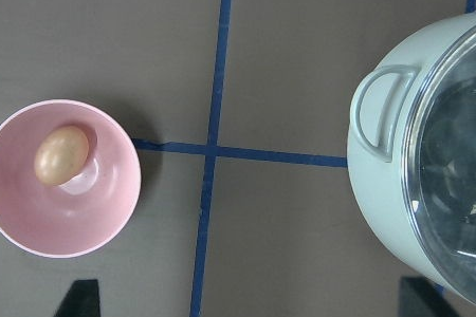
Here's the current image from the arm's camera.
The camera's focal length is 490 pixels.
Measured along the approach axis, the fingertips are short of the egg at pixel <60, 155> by 0.277m.
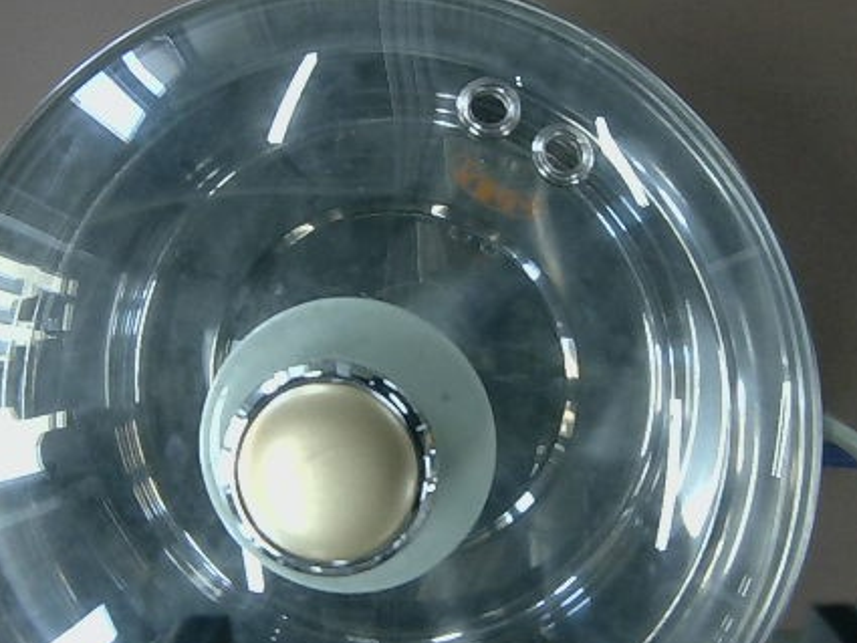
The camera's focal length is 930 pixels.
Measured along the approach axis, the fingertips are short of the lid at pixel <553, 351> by 0.178m.
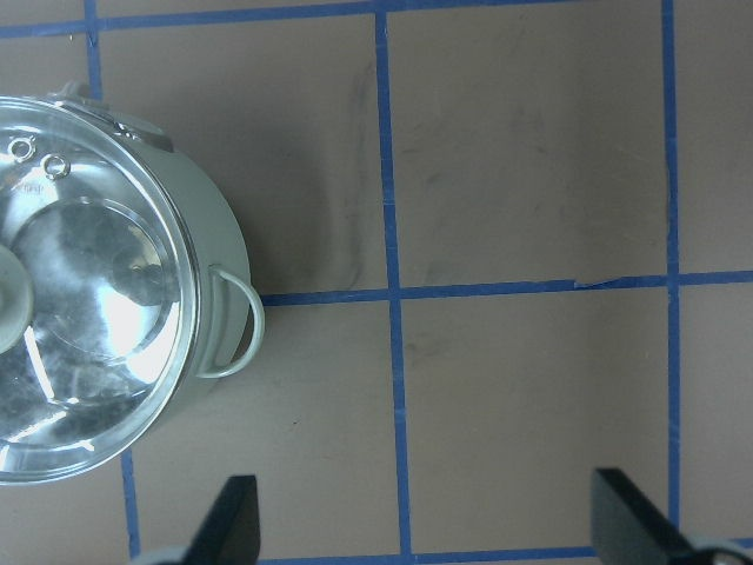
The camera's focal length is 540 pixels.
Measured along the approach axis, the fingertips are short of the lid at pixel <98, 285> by 0.206m.
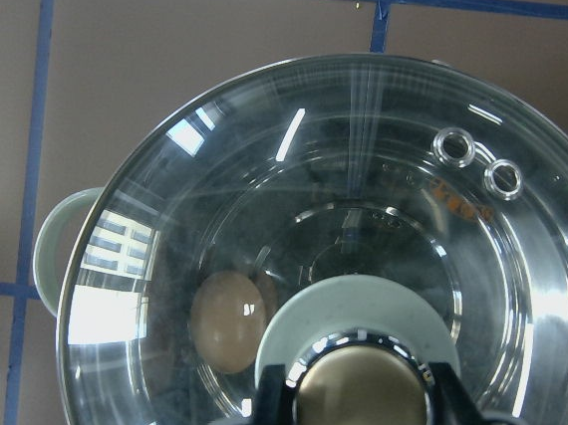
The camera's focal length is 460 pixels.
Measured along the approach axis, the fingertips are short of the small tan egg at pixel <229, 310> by 0.101m.
